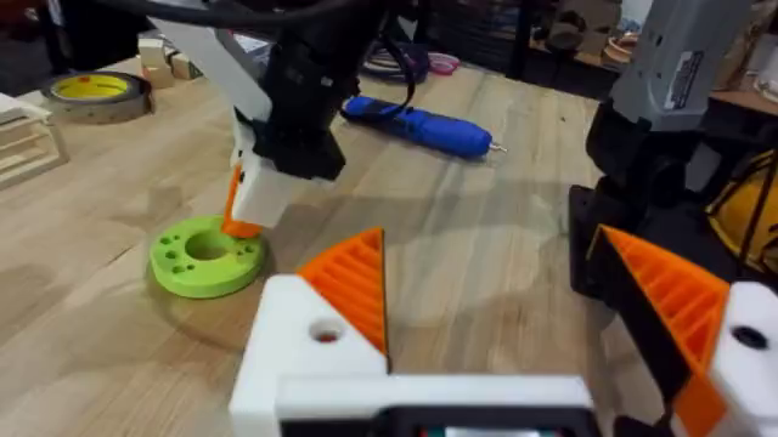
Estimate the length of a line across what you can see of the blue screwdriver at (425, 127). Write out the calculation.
True size ≈ 4.2 cm
Edges: (422, 143), (429, 113)
Size in pixels = √((429 - 422)² + (143 - 113)²) = 31 px
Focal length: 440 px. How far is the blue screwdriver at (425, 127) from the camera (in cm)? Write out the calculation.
Depth = focal length × true size / size in pixels = 440 × 4.2 / 31 = 59.6 cm
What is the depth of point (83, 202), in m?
0.420
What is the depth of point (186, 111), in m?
0.592
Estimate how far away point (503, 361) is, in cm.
34.5
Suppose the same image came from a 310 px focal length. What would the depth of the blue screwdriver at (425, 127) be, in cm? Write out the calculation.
Depth = focal length × true size / size in pixels = 310 × 4.2 / 31 = 42.0 cm
